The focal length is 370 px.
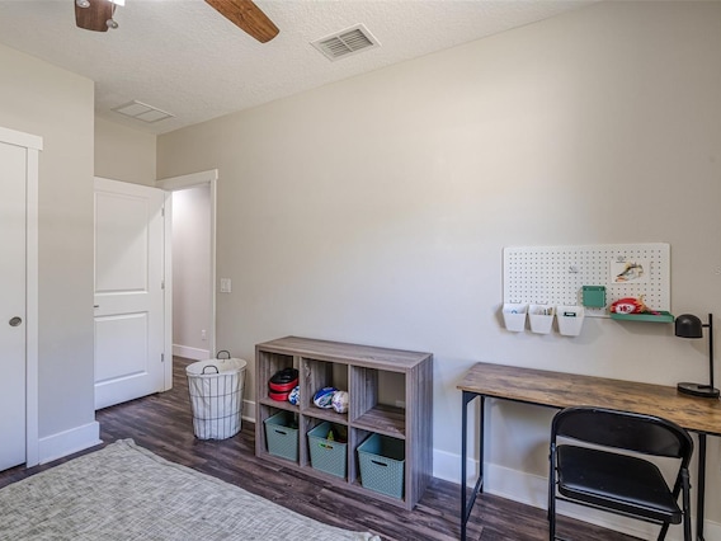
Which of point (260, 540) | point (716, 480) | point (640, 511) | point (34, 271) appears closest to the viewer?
point (260, 540)

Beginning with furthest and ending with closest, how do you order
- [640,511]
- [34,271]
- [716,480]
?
[34,271]
[716,480]
[640,511]

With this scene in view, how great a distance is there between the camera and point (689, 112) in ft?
5.85

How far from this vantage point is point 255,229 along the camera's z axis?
3136 mm

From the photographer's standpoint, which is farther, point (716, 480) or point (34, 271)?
point (34, 271)

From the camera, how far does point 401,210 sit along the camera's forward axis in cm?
247

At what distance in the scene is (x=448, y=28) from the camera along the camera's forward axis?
2.14 meters

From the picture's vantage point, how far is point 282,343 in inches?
105

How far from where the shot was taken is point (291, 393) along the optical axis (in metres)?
2.59

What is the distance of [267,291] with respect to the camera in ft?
10.1

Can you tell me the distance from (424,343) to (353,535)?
1490 millimetres

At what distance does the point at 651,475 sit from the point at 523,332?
809 millimetres

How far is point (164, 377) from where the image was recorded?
3818 millimetres

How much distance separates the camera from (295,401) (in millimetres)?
2531

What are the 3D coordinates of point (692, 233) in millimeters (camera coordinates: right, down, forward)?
(1581, -179, 1781)

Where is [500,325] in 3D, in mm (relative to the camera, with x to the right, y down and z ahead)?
(826, 326, 2185)

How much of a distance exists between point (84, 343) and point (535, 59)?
140 inches

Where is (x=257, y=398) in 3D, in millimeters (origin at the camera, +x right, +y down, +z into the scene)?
(-738, 908, 2600)

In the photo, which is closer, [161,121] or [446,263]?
[446,263]

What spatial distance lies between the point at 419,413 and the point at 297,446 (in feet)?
2.93

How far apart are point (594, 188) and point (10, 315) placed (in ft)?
11.8

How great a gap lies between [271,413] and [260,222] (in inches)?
60.0

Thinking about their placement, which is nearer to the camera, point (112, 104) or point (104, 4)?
point (104, 4)
